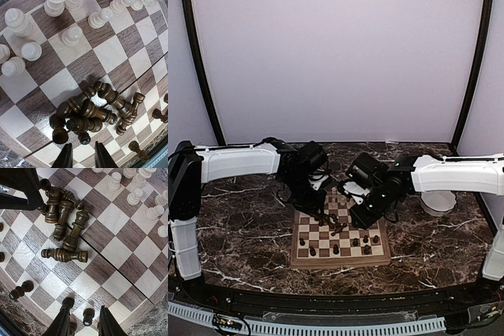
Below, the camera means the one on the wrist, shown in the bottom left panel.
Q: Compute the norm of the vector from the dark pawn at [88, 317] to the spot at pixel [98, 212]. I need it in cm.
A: 13.1
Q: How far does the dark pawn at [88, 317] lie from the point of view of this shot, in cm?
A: 13.6
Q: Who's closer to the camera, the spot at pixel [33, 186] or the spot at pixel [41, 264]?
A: spot at pixel [33, 186]
